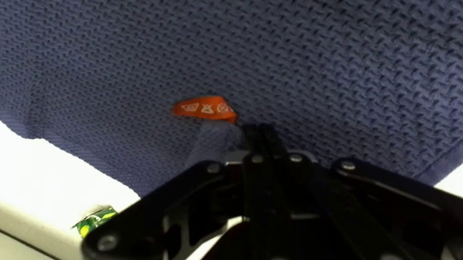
> What's the grasp width for the orange tag? Tell me briefly.
roughly 1.2 centimetres
> wondering how long the orange tag is
Tell me briefly.
Roughly 3.3 centimetres.
> depth from camera for the orange tag
Tell me briefly.
Estimated at 17.7 centimetres.
